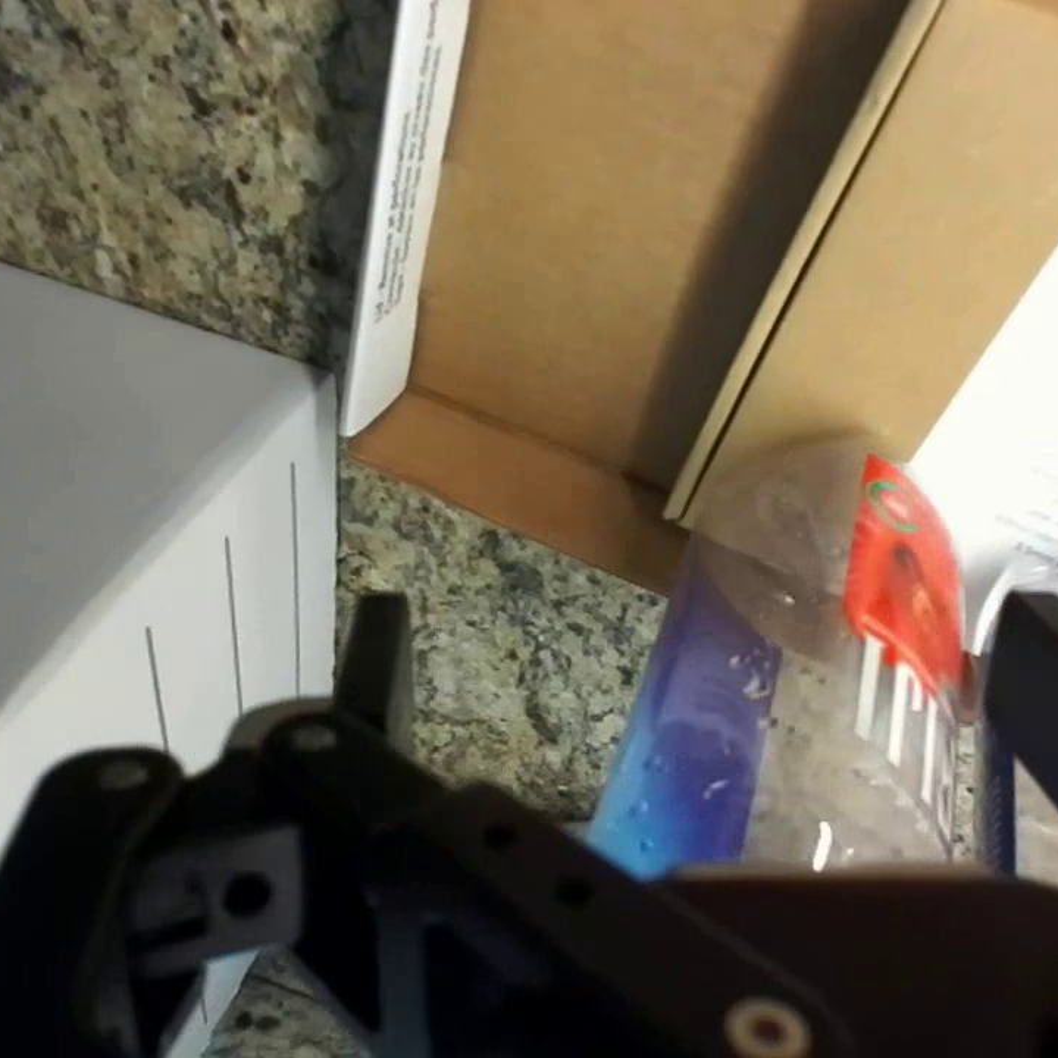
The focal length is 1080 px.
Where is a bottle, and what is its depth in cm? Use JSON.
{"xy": [791, 729], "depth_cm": 20.4}
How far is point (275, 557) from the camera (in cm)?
37.9
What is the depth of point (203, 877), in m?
0.110
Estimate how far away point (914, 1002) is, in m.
0.082
